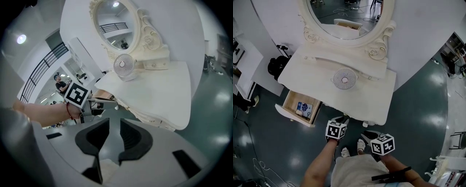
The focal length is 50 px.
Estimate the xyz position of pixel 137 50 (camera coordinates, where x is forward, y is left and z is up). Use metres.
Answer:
(0.387, -0.184, 0.363)

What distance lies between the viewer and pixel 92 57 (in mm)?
1161

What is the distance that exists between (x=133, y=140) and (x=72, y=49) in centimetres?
174.1

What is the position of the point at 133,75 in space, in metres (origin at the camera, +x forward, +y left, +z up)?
(0.349, -0.116, 0.112)

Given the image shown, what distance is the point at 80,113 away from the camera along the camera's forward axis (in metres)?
0.164

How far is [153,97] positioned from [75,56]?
6.260ft

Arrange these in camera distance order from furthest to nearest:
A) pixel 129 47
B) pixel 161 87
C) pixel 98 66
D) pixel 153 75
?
1. pixel 98 66
2. pixel 129 47
3. pixel 153 75
4. pixel 161 87

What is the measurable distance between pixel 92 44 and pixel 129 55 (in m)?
0.936

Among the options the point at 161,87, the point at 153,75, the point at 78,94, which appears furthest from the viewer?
the point at 153,75

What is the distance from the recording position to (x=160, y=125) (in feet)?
0.783

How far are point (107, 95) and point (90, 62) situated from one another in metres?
1.075

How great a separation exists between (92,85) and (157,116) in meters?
1.444

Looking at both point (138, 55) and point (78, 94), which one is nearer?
point (78, 94)

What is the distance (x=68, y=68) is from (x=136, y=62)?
419.5 centimetres

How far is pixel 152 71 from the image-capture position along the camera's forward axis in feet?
1.041

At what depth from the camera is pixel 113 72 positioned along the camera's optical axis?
72.7 centimetres

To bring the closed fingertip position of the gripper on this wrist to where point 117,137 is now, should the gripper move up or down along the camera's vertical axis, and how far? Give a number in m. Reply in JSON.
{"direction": "down", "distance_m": 0.737}

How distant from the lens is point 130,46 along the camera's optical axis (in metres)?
0.401

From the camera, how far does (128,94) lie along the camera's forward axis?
0.305 m

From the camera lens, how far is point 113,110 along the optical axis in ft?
4.211

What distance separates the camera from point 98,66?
51.43 inches

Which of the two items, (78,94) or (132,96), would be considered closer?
(78,94)

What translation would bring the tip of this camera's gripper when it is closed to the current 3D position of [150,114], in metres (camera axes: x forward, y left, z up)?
(0.066, -0.129, -0.027)

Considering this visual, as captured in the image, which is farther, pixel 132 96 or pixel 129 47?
pixel 129 47

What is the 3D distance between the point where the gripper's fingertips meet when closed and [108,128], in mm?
21

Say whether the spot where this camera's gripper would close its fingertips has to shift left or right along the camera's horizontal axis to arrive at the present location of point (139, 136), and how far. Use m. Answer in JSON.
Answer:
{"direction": "right", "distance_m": 0.035}

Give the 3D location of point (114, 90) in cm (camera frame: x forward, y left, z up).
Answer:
(40.8, 1.1, 1.7)
